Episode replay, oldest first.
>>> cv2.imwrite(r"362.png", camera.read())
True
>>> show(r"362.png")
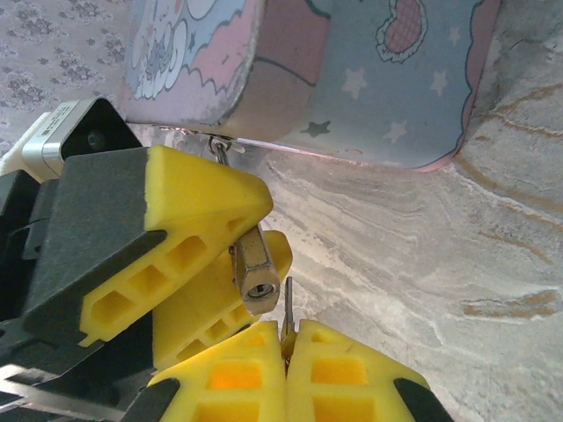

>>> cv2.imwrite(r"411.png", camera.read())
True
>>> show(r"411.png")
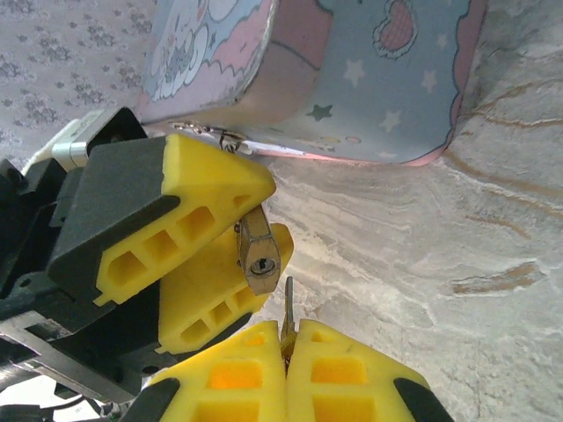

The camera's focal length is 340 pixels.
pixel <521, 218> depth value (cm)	9
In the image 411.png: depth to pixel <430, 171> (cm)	12
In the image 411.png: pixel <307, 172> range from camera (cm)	18
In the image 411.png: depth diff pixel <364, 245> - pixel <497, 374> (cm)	5
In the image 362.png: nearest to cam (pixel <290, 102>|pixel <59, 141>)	pixel <290, 102>
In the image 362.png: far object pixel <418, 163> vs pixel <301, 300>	pixel <301, 300>
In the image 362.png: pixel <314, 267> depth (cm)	15
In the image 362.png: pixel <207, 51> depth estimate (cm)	8
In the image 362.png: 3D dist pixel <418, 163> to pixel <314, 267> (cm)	7
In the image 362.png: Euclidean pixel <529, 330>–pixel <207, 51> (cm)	10
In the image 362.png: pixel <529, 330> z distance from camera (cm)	8
